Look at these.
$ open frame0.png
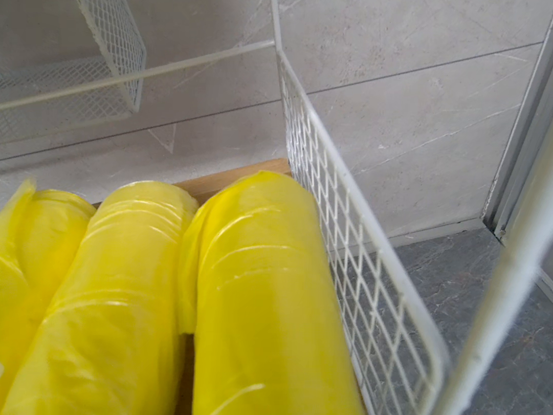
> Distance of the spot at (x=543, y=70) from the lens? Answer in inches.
The camera is 15.8 inches from the spot at (x=543, y=70).
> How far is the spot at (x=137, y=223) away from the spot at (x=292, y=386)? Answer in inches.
Straight line: 4.1 inches.
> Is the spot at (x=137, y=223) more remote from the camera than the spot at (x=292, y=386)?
Yes.
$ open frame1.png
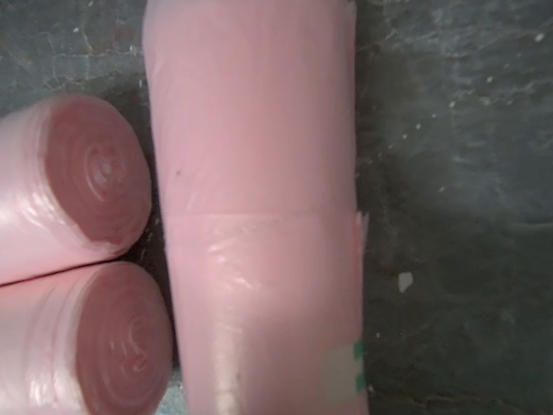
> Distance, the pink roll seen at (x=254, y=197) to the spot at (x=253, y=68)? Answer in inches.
It comes to 1.0 inches.
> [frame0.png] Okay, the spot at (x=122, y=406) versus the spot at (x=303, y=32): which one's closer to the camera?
That's the spot at (x=122, y=406).
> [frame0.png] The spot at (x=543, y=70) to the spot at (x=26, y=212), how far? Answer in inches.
I get 20.0 inches.
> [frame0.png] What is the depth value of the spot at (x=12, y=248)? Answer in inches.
It's 5.8 inches away.
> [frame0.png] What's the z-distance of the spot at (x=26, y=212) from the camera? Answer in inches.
The spot at (x=26, y=212) sits about 6.5 inches away.
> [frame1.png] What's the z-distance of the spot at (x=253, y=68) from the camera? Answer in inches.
3.0 inches or so.
